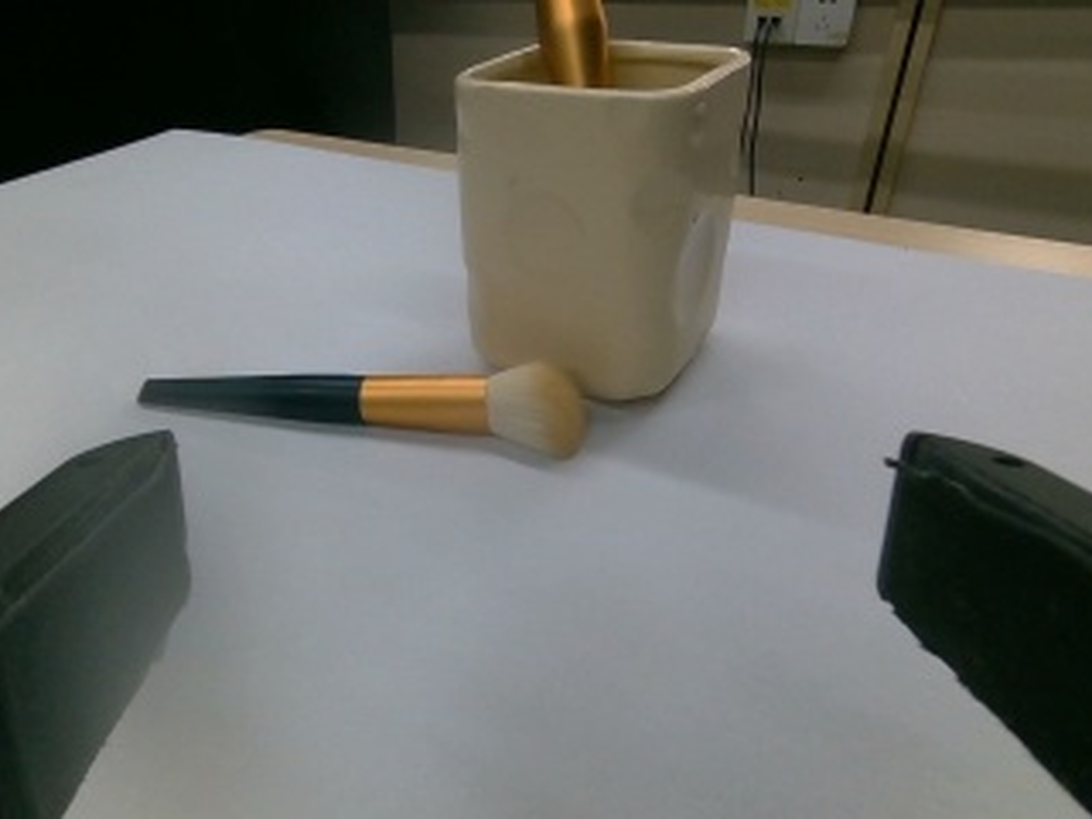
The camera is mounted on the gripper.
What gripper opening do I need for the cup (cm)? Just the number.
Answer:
9.2
